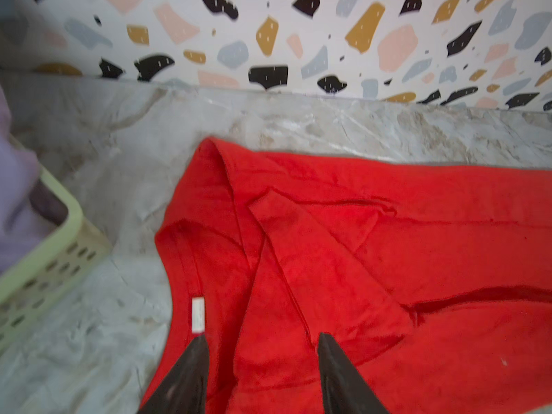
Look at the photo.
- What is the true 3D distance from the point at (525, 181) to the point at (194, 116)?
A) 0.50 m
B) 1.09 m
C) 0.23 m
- A
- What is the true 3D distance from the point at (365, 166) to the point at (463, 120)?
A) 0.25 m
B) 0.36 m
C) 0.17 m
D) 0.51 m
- A
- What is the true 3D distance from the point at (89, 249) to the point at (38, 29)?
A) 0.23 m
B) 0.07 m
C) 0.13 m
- A
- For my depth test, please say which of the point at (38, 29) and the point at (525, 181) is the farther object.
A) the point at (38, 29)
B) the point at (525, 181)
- B
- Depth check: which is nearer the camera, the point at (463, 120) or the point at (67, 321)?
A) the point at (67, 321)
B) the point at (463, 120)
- A
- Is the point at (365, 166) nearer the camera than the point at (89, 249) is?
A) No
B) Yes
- A
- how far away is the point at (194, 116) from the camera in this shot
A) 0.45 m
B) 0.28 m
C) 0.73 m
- B
